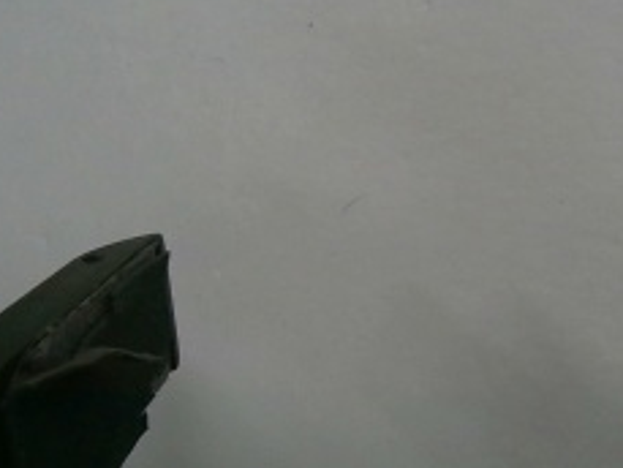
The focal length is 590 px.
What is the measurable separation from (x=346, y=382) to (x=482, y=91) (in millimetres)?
84

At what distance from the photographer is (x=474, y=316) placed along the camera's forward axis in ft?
0.440

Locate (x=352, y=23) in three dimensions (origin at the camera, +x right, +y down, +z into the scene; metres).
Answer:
(0.012, -0.060, 0.168)

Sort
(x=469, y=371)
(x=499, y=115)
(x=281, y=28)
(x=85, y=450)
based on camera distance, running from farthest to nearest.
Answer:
(x=281, y=28) > (x=499, y=115) > (x=469, y=371) > (x=85, y=450)

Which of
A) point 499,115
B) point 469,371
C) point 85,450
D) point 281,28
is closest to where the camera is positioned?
point 85,450

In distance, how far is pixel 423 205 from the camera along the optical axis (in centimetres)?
14.6

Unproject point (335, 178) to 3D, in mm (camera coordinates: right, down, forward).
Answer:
(7, -14, 152)

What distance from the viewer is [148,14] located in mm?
180

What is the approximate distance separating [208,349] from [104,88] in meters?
0.081

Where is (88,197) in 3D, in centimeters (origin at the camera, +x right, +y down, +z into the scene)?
(-5.6, -1.0, 16.2)

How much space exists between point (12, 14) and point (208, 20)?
0.059m

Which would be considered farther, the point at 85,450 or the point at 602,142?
the point at 602,142

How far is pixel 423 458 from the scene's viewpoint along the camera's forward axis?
0.414 feet

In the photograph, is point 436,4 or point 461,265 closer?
point 461,265

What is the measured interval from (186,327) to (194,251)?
19mm

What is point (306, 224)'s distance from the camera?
0.149m

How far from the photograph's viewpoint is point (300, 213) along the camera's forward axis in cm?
15.1

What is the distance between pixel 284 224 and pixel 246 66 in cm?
4.9

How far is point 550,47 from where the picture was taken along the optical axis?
6.09 inches

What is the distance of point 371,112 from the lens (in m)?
0.157

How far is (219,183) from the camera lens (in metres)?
0.158

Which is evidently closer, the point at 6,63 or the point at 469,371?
the point at 469,371

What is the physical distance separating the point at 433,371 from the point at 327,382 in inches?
0.95
